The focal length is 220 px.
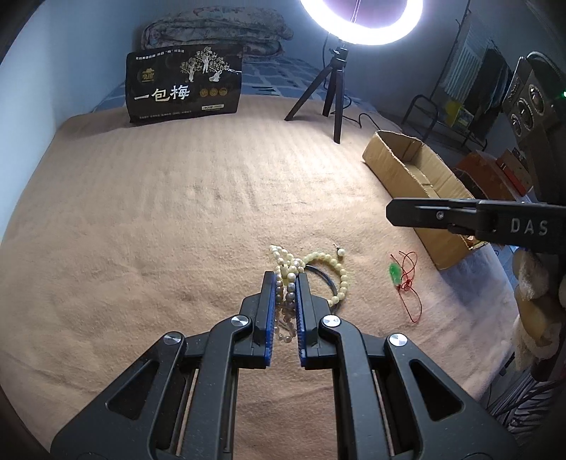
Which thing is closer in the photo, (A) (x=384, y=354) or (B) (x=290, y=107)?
(A) (x=384, y=354)

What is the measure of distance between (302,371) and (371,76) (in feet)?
6.922

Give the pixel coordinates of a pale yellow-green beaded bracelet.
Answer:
[340, 270]

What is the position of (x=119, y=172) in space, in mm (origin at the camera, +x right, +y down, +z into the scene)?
(-241, -74, 248)

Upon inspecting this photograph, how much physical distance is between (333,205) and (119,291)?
27.5cm

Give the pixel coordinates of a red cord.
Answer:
[407,285]

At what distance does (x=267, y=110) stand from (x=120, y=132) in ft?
1.064

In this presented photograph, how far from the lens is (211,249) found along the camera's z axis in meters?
0.212

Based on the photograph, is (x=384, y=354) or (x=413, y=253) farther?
(x=413, y=253)

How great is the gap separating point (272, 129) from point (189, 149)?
0.166 m

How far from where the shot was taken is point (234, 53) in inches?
12.92

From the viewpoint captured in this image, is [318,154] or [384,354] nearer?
[384,354]

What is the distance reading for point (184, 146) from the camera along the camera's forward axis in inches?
12.20

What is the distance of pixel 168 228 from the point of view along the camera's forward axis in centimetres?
21.5

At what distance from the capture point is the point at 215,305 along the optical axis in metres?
0.178

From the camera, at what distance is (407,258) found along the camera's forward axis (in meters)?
0.256

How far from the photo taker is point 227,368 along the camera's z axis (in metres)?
0.054

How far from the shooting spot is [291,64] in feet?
3.381

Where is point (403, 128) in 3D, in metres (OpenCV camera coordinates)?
(1.091, -0.867, 1.632)
